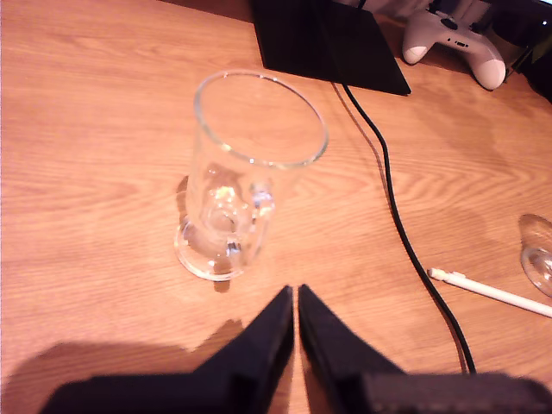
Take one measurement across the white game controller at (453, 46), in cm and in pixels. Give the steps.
Actual span ≈ 14.6 cm
Opposite edges: (405, 31), (504, 63)
Span in the image = sqrt((504 - 405)^2 + (63 - 31)^2) = 104 px
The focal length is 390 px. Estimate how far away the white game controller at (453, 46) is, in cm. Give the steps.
Depth = focal length * actual span / span in the image = 390 * 14.6 / 104 = 54.8 cm
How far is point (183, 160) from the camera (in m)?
0.298
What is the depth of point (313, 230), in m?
0.300
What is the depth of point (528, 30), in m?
0.567
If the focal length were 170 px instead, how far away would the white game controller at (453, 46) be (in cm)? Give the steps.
Depth = focal length * actual span / span in the image = 170 * 14.6 / 104 = 23.9 cm
